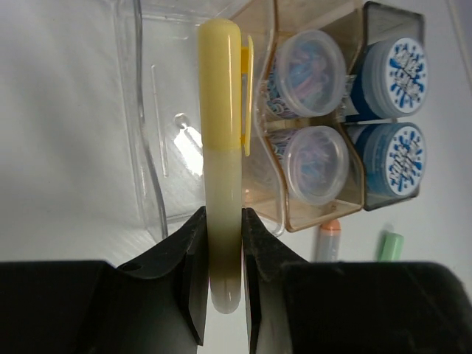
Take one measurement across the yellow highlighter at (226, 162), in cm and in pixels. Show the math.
Actual span: about 10.9 cm
Edges: (226, 19), (226, 313)
Span in the image = 313 - 19 = 294 px
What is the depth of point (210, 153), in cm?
9.8
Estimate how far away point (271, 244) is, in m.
0.093
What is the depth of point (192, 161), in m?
0.220
